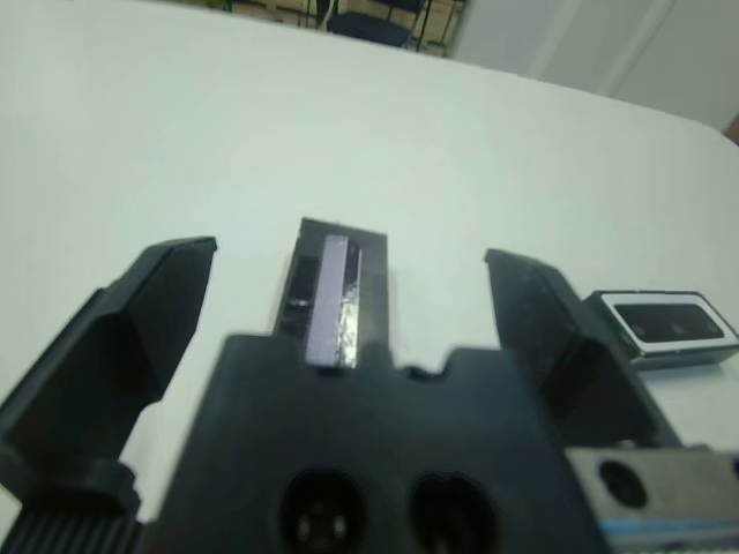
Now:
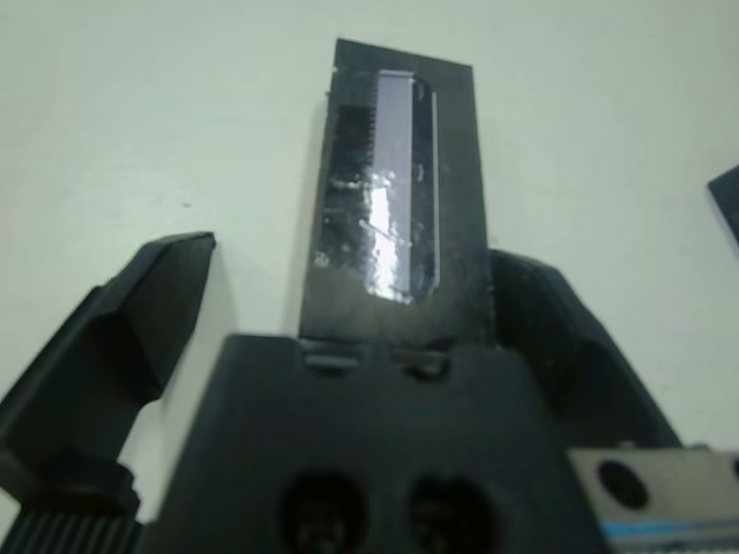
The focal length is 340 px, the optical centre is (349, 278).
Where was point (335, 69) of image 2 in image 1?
[299, 235]
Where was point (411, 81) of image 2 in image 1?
[346, 242]
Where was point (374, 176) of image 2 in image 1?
[317, 298]
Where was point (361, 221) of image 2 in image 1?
[307, 325]
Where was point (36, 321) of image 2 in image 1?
hidden
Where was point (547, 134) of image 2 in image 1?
[448, 276]
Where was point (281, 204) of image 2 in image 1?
[256, 316]
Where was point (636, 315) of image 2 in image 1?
hidden
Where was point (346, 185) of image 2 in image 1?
[298, 303]
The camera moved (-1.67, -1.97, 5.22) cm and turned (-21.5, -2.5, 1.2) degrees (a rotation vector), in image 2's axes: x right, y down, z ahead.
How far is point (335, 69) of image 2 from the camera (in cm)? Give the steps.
Match in image 1: (299, 235)
Lens distortion: small
Corrected for the turn = (299, 235) rotated by (21.5, 2.5, -1.2) degrees = (306, 94)
Parallax in x = 306 - 335 = -29 px
Pixels from centre = 306 - 349 = -43 px
Depth = (focal length * move right - pixels from centre * move ahead) / parallax = (340 * (-1.67) - (-43) * 5.22) / (-29) = (-567.8 - (-224.46)) / (-29) = -343.34 / (-29) = 11.8 cm
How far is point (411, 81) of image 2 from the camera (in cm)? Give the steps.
Match in image 1: (346, 242)
Lens distortion: small
Corrected for the turn = (346, 242) rotated by (21.5, 2.5, -1.2) degrees = (359, 101)
Parallax in x = 359 - 411 = -52 px
Pixels from centre = 359 - 349 = 10 px
Depth = (focal length * move right - pixels from centre * move ahead) / parallax = (340 * (-1.67) - 10 * 5.22) / (-52) = (-567.8 - 52.2) / (-52) = -620 / (-52) = 11.9 cm
